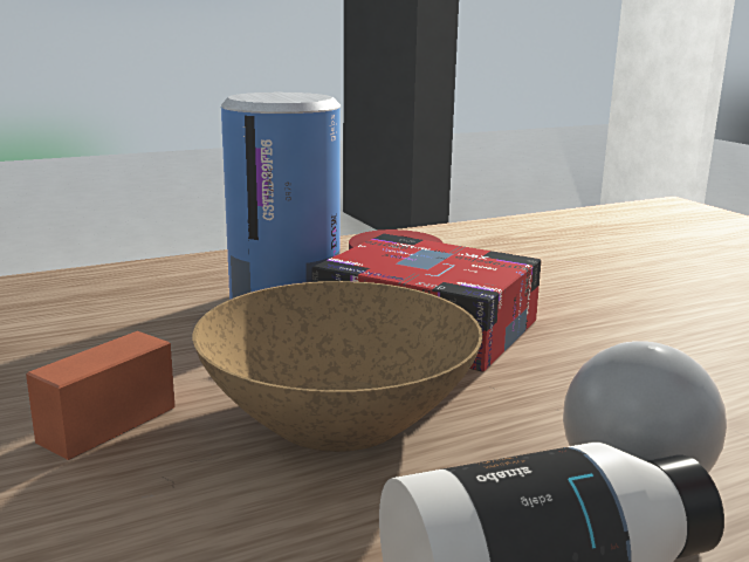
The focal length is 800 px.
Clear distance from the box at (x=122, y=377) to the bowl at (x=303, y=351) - 1.6 cm
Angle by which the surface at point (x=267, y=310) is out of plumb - 27°
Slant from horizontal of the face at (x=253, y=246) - 90°
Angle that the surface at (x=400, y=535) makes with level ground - 90°
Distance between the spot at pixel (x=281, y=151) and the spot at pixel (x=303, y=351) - 11.2 cm
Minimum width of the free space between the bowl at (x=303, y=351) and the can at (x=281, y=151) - 5.6 cm
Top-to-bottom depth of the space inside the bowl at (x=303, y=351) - 3.9 cm
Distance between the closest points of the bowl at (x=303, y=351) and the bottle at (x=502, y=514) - 4.7 cm
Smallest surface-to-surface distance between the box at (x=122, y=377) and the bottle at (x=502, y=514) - 13.7 cm
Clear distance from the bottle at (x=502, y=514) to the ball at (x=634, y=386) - 0.3 cm
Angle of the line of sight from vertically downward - 71°
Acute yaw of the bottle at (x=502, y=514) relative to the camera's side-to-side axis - 19°
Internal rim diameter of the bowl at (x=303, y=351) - 11.7 cm
